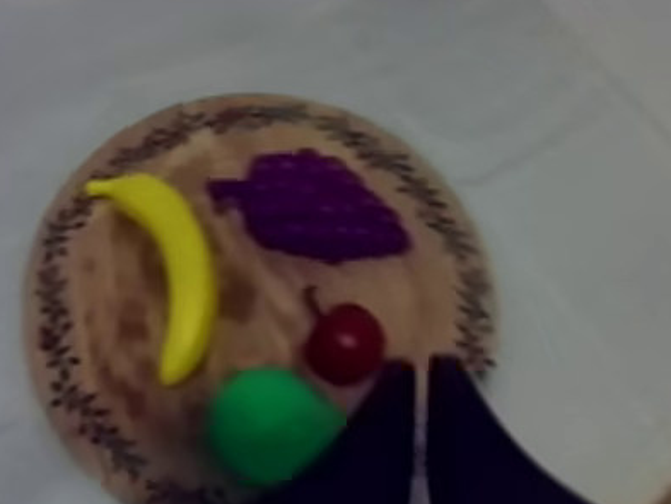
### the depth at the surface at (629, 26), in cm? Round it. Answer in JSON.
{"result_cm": 52}

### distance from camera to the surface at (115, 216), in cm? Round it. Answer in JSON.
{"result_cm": 43}

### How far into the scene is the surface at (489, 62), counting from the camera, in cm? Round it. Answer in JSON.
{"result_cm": 53}

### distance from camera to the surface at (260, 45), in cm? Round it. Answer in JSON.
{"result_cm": 50}

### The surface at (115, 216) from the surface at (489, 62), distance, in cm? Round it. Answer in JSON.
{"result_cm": 32}

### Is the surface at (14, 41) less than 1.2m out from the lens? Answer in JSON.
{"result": true}

